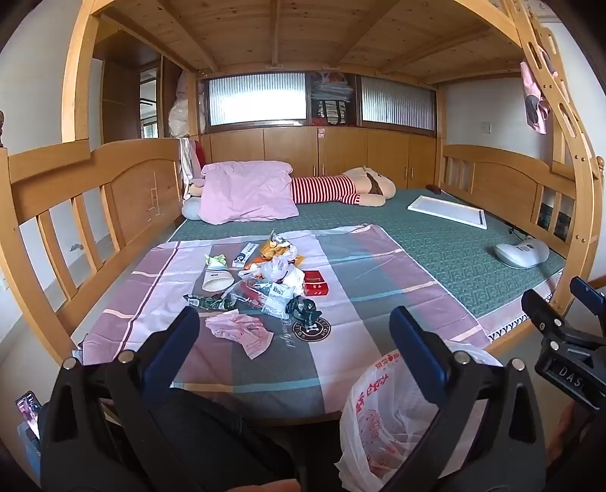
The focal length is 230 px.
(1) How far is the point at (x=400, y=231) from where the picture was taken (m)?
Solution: 0.920m.
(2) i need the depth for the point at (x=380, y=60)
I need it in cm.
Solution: 109.9cm.
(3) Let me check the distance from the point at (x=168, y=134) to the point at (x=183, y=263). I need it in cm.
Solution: 125.2cm.
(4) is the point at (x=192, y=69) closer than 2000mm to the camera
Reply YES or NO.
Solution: YES.
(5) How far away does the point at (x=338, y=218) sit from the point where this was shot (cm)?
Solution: 110.3cm.
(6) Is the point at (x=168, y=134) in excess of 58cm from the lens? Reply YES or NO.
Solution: YES.
